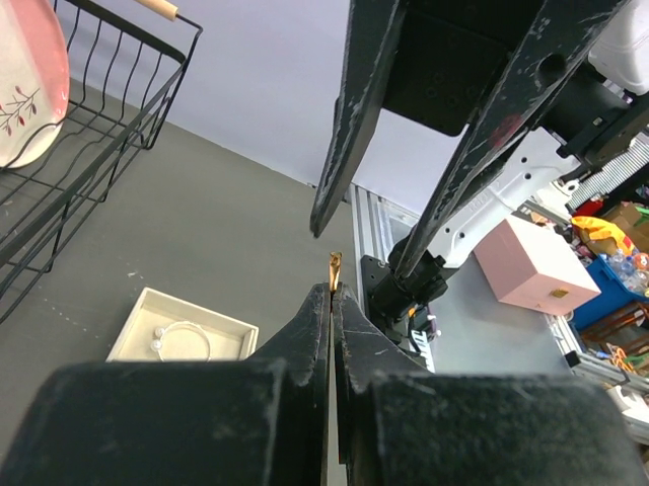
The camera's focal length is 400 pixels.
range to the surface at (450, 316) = 714 millimetres
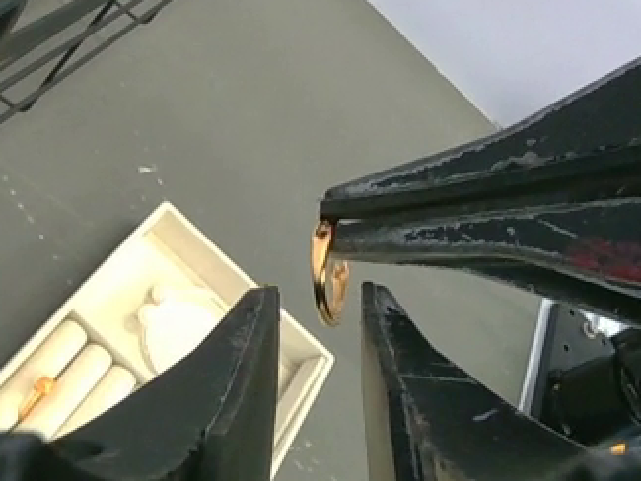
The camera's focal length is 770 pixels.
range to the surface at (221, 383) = 95 millimetres
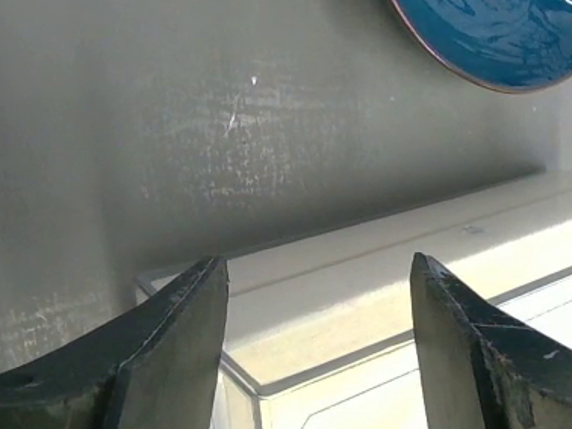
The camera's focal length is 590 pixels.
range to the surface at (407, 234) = 239 millimetres
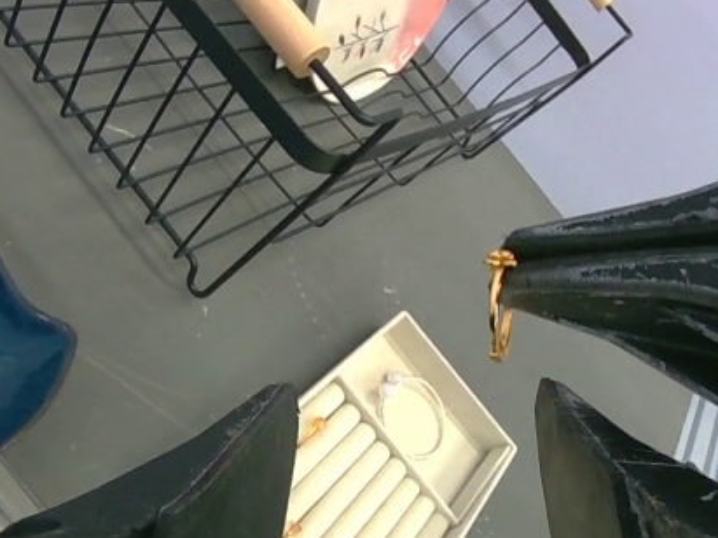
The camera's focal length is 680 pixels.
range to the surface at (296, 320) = 467 millimetres
